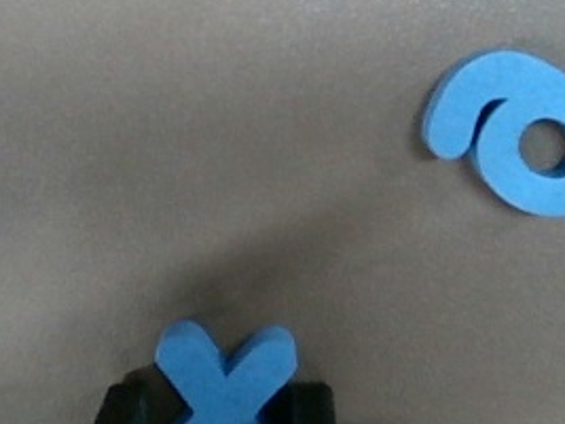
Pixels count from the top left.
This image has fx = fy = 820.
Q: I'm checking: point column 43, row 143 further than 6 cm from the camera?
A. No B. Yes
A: B.
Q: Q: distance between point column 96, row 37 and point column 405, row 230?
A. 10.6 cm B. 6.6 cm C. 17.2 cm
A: B.
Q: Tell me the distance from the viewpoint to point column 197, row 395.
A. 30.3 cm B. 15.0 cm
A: B.
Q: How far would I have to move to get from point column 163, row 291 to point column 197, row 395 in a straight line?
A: 2.0 cm
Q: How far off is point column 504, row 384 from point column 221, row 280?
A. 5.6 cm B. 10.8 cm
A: A.
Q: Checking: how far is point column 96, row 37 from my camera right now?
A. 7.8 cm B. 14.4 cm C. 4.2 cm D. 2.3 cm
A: B.
